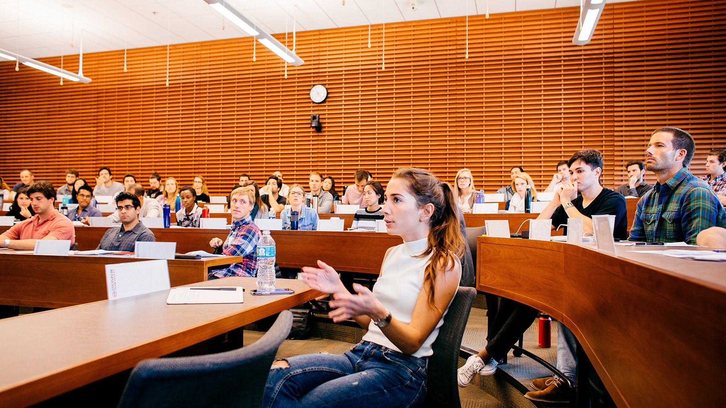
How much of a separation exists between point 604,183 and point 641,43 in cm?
218

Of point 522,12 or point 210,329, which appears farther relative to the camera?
point 522,12

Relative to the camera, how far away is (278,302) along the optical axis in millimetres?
1679

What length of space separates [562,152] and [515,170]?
1067 mm

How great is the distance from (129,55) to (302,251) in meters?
7.48

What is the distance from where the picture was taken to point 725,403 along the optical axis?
54 centimetres

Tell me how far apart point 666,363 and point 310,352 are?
116 inches

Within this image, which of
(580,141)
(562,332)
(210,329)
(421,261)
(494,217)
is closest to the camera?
(210,329)

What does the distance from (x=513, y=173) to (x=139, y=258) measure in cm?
524

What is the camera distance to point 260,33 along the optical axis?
5902 millimetres

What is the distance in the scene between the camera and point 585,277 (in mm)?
1502

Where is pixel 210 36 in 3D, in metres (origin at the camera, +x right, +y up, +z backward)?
(-2.93, 3.23, -8.62)

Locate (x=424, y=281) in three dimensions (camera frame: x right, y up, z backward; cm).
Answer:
(20, -26, -148)

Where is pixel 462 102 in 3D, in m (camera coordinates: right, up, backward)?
(1.67, 1.70, -7.51)

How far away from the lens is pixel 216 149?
28.8 ft

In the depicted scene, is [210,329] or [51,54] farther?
[51,54]

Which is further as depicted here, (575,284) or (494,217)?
(494,217)

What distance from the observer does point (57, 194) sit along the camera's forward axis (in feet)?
26.5

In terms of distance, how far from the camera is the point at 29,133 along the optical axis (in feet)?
32.4

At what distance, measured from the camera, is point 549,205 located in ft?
10.8

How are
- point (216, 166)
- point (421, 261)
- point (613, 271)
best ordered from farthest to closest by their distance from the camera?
point (216, 166)
point (421, 261)
point (613, 271)

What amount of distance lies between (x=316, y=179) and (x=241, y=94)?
2.98 metres

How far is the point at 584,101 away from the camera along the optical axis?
698cm
